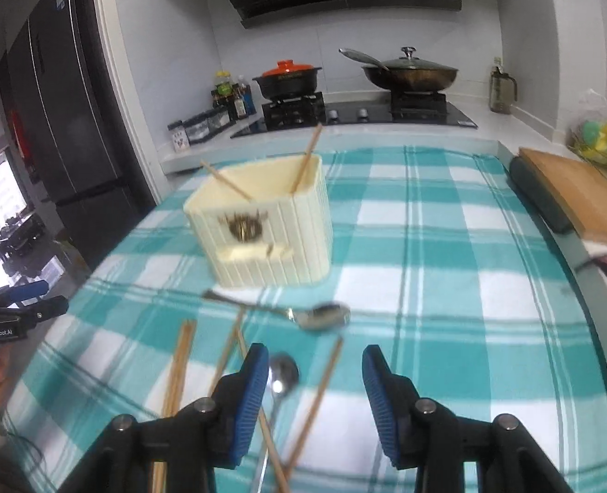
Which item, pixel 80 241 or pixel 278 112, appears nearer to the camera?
pixel 278 112

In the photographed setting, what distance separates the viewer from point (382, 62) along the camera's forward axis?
69.8cm

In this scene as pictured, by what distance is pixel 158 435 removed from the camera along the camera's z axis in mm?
64

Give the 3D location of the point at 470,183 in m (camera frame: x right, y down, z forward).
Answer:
(0.328, -0.132, 0.486)

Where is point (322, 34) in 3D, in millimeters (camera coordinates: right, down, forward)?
(67, -898, 951)

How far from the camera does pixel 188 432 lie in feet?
0.200

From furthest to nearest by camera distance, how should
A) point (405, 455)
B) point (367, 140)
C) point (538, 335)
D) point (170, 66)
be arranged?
point (170, 66) > point (367, 140) > point (538, 335) > point (405, 455)

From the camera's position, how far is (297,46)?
1010 millimetres

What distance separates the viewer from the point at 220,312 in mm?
337

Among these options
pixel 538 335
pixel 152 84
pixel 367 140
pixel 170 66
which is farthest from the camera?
pixel 170 66

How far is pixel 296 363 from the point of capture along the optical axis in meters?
0.264

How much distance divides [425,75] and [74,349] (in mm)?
1016

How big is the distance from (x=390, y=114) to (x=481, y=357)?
757mm

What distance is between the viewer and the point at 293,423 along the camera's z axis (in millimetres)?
214

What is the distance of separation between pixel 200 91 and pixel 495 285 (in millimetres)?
1206

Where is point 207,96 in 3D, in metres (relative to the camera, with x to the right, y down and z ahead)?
(-0.411, -0.654, 1.062)

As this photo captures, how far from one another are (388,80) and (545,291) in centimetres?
71.7

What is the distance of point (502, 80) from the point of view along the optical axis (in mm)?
725

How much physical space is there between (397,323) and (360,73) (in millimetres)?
1115

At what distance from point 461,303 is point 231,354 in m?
0.261

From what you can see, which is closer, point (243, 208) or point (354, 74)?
point (243, 208)

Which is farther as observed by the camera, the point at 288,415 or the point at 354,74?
the point at 354,74

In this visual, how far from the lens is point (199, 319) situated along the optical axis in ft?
1.099
